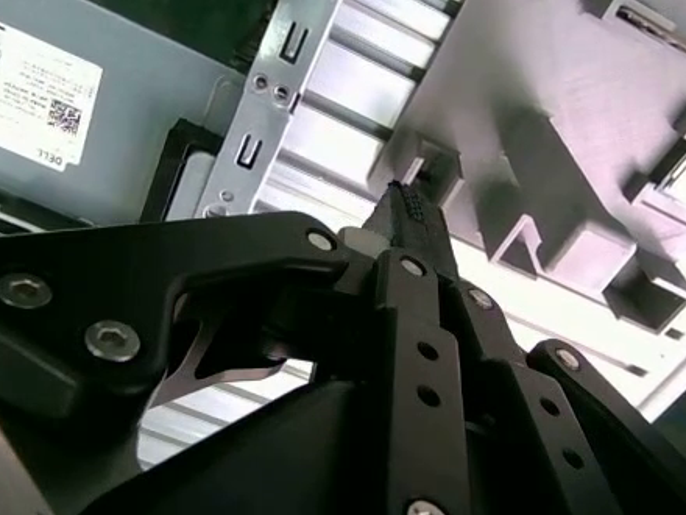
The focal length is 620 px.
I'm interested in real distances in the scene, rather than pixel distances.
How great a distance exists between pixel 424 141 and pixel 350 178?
0.056 meters

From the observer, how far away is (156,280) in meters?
0.091

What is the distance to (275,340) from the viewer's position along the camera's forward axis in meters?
0.115

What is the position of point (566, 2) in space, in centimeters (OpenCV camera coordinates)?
(11.8, -13.4, 32.1)

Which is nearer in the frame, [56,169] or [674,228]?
[56,169]

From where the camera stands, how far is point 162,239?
0.100 metres

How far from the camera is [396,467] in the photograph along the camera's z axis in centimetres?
7.1

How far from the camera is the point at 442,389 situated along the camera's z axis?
8.9cm

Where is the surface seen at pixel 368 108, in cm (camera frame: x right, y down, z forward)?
(1.5, -8.8, 36.4)

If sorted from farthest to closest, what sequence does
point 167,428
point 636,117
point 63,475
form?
point 167,428
point 636,117
point 63,475

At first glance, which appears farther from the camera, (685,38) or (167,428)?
(167,428)

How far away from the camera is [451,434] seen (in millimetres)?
81

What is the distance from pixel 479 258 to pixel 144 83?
27.0 cm

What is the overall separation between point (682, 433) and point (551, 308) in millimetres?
1490

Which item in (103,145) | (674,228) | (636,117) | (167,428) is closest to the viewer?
(103,145)

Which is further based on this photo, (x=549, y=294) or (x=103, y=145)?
(x=549, y=294)

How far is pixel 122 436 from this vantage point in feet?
0.257

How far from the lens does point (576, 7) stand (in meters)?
0.322

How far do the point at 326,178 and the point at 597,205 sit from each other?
18.2 cm

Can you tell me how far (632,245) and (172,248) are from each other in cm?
19.7

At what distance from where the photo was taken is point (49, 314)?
7.7 centimetres

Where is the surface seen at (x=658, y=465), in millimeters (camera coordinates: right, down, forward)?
(52, 34, 98)

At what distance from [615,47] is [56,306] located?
0.335 meters
